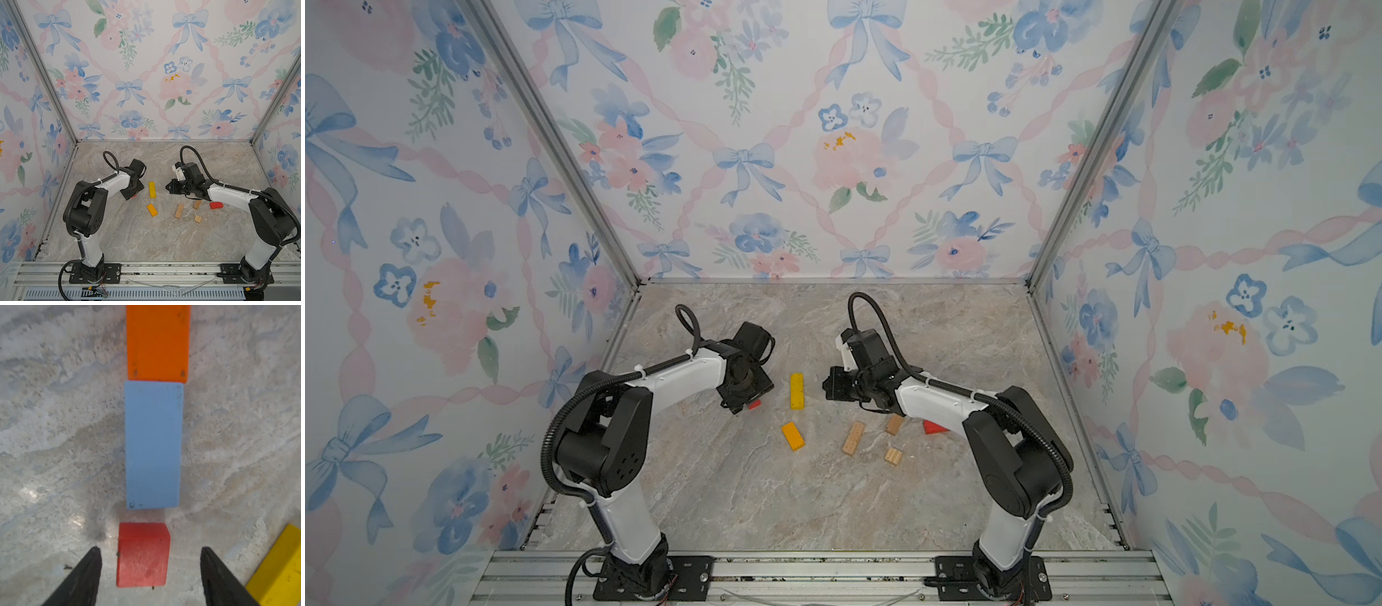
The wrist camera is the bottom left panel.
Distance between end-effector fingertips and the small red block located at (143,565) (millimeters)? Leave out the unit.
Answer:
9
